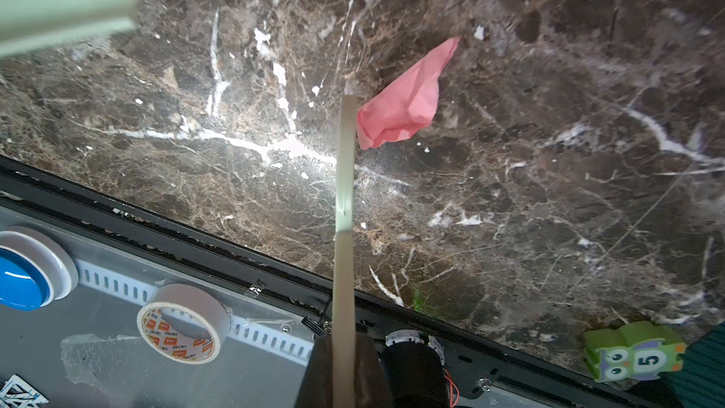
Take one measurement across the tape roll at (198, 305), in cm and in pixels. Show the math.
Real span ≈ 8.7 cm
Edge pixels: (151, 298), (219, 350)
Span in pixels = √((219 - 151)² + (350 - 298)²) = 86 px
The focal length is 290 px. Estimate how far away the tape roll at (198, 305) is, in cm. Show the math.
Distance from the camera = focal length × real span / span in pixels = 290 × 8.7 / 86 = 29.3 cm
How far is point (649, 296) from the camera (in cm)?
25.4
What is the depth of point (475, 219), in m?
0.242
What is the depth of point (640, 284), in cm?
25.0
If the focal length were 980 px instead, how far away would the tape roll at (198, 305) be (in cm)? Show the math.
Distance from the camera = focal length × real span / span in pixels = 980 × 8.7 / 86 = 99.1 cm
